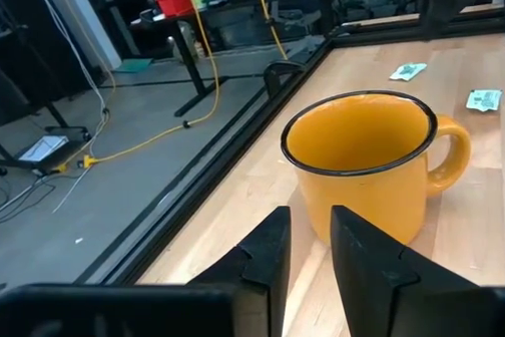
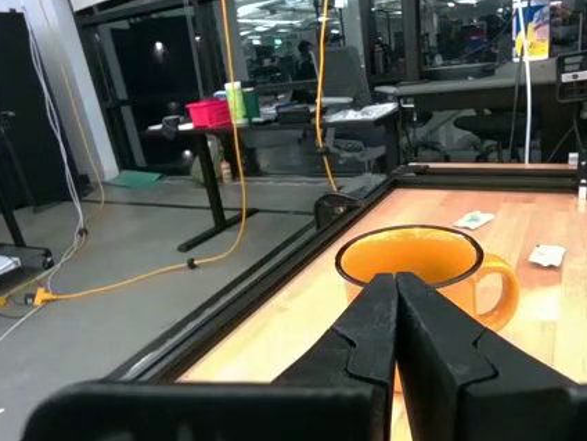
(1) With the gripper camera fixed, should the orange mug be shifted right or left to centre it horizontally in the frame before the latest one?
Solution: left
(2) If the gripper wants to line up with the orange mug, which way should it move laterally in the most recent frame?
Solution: right
